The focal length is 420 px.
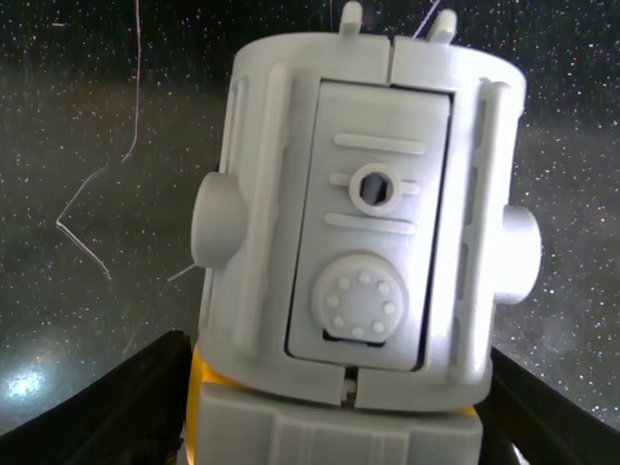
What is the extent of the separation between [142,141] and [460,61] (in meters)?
0.09

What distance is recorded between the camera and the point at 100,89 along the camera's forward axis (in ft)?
0.40

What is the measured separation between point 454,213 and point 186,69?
94mm

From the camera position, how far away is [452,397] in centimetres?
6.3

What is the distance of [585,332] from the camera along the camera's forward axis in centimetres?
12.3

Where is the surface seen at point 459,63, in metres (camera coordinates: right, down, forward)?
(0.023, -0.026, 0.065)

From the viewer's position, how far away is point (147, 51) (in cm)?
12.3

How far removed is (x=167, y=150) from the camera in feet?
0.40

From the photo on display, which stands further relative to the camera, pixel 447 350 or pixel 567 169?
pixel 567 169

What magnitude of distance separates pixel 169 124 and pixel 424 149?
0.280 ft

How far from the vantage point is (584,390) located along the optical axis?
0.402 feet

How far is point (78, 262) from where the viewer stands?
0.12 metres

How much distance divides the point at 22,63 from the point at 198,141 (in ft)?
0.19

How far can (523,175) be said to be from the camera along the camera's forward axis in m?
0.12

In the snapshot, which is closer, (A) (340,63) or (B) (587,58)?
(A) (340,63)

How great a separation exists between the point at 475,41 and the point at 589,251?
69mm

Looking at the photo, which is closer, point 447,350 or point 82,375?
point 447,350

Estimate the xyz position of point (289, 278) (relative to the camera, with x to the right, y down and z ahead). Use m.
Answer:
(-0.003, 0.007, 0.064)

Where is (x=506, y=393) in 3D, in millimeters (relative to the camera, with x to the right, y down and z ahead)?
(32, 26, 68)

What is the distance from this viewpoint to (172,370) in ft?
0.25

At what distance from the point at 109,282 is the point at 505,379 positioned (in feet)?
0.35
